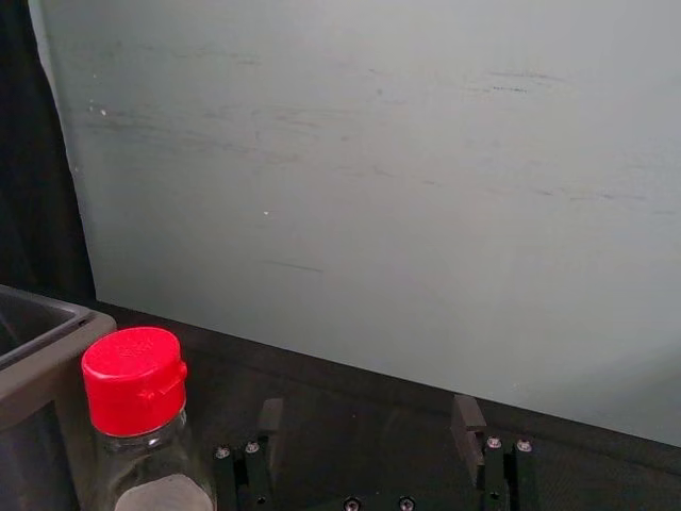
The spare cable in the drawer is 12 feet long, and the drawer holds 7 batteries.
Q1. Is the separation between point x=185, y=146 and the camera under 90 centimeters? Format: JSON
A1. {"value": true}

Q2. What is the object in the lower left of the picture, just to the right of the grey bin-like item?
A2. A clear bottle with a red cap

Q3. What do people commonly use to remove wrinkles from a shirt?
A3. A clothes iron

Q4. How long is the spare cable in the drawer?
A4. 12 feet

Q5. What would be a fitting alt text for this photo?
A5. A clear container with a bright lid stands on a dark surface in front of a plain, scuffed grey panel.

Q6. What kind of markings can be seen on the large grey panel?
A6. It has faint dark scuffs and streaks, along with a few small pale specks.

